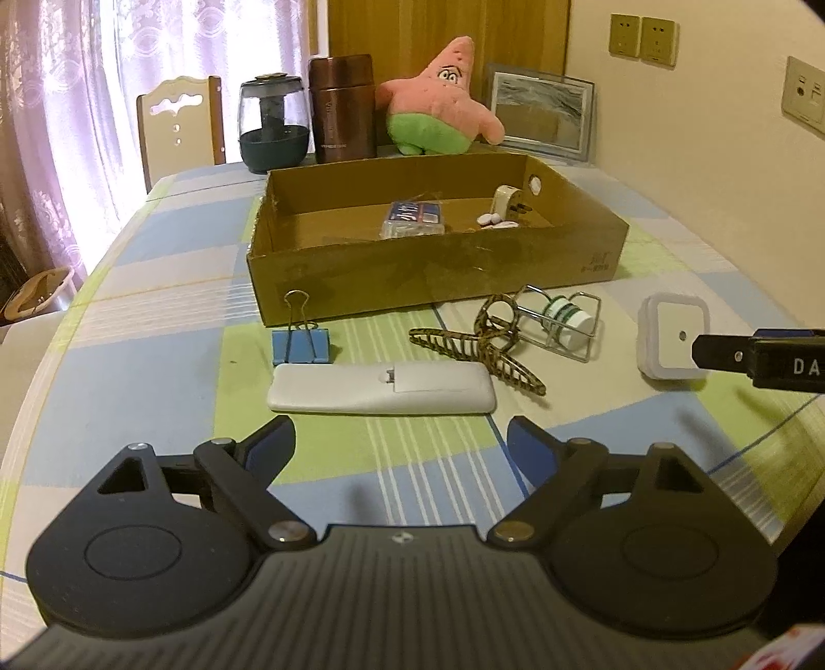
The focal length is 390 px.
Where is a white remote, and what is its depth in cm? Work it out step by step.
Pixel: (382, 387)
Opposite edges: (269, 389), (493, 387)
Size in pixels = √((493 - 269)² + (389 - 387)²) = 224 px
Actual size ≈ 14.6 cm
Depth = focal length · actual size / size in pixels = 390 · 14.6 / 224 = 25.4 cm
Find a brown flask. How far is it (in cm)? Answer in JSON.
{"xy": [341, 107], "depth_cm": 54.8}
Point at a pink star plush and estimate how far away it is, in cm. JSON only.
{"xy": [438, 103], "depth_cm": 55.5}
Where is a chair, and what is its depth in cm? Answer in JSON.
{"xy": [178, 120], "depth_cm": 101.6}
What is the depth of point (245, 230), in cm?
43.0
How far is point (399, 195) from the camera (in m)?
0.471
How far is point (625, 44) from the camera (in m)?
0.471
